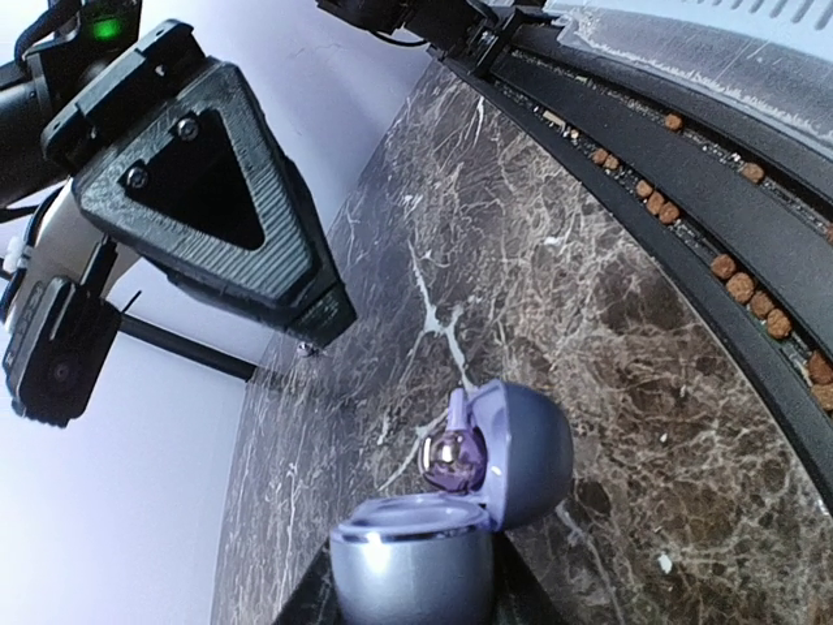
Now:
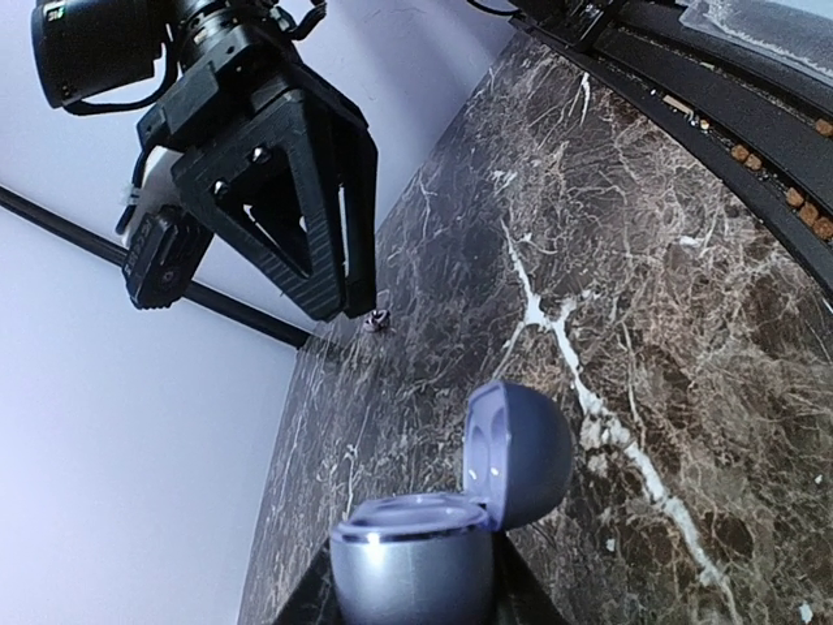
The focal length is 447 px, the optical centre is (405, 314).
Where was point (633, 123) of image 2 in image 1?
[514, 139]
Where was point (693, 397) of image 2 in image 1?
[553, 378]
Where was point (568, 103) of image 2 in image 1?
[465, 127]
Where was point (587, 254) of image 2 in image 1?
[473, 263]
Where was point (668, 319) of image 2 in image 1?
[533, 312]
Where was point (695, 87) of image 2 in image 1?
[567, 101]
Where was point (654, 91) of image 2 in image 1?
[536, 108]
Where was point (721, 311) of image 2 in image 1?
[576, 299]
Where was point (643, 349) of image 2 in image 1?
[514, 341]
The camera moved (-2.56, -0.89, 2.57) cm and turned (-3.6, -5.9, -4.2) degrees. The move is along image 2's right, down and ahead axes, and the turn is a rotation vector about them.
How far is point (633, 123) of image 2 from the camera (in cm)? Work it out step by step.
In image 1: (514, 139)
Lens distortion: too large to triangulate
Depth by eye ≈ 20.3 cm
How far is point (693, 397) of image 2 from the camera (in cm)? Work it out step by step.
In image 1: (553, 378)
Lens distortion: too large to triangulate
Depth by eye ≈ 12.1 cm
